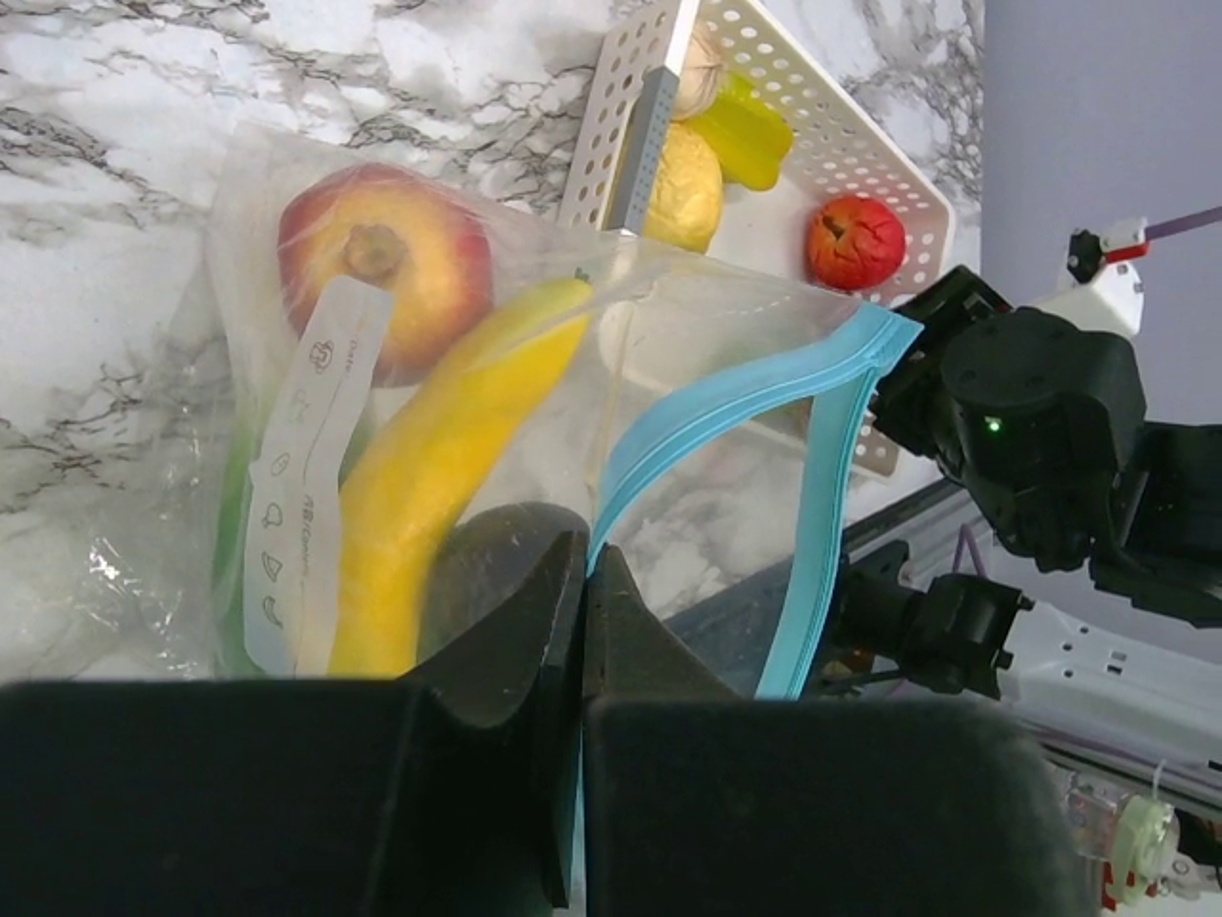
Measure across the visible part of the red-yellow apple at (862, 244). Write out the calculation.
Physical size ≈ 6.8 cm
Opposite edges: (806, 244), (905, 244)
Apparent size = 905 - 806 = 99 px
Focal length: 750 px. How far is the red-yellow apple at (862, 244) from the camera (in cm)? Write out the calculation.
Depth = focal length × physical size / apparent size = 750 × 6.8 / 99 = 51.5 cm
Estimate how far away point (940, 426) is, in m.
0.420
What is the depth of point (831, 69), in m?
0.559
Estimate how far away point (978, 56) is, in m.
0.706
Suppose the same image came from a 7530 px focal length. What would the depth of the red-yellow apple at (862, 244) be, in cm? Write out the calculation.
Depth = focal length × physical size / apparent size = 7530 × 6.8 / 99 = 517.2 cm
